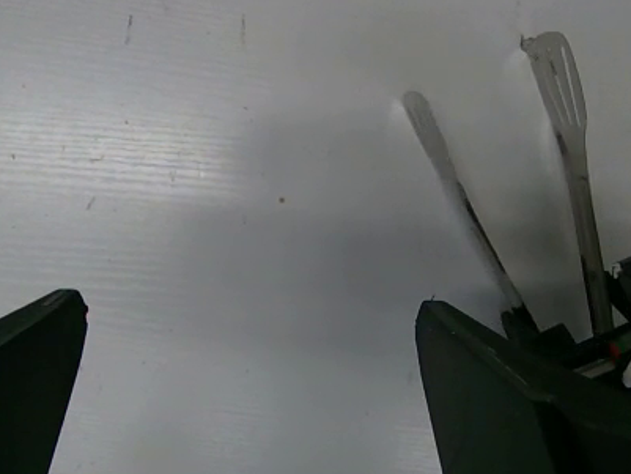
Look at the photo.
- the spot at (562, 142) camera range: 37.5 cm
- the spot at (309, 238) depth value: 36.4 cm
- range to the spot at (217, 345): 36.5 cm
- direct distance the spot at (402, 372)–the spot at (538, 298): 9.4 cm
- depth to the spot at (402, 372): 38.0 cm
